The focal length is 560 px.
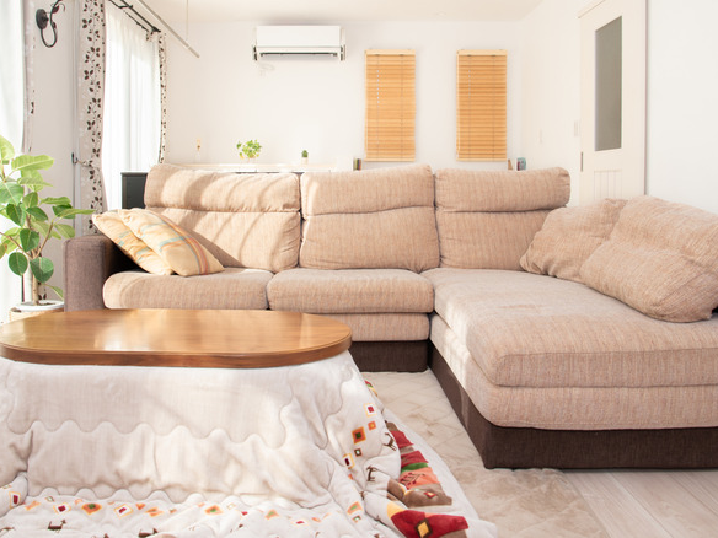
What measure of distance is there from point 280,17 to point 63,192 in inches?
133

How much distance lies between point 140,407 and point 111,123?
13.7ft

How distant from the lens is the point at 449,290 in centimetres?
265

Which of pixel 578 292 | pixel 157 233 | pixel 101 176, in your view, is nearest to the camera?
pixel 578 292

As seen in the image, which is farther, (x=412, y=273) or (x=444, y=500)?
(x=412, y=273)

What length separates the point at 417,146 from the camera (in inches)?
265

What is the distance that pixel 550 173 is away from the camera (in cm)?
350

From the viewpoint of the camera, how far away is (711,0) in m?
3.43

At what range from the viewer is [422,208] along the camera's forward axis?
137 inches

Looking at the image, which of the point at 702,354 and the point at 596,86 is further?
the point at 596,86

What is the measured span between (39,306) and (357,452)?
2.19m

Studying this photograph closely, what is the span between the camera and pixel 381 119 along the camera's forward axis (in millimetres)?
6618

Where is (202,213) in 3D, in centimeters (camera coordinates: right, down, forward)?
(-98, -35, 342)

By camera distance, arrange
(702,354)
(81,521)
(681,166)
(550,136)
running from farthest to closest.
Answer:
(550,136), (681,166), (702,354), (81,521)

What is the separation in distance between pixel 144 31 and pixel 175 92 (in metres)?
0.88

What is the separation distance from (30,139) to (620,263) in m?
3.60

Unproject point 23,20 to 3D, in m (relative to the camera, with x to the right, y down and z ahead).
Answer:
(-2.25, -1.67, 3.59)

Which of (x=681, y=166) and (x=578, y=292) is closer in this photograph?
(x=578, y=292)

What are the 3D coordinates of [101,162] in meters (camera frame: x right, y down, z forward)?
(-2.14, -0.88, 4.49)

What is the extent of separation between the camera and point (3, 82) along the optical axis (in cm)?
346

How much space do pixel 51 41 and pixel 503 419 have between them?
4200mm

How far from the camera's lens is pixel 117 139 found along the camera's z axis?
16.8 ft

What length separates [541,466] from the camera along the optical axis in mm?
1894
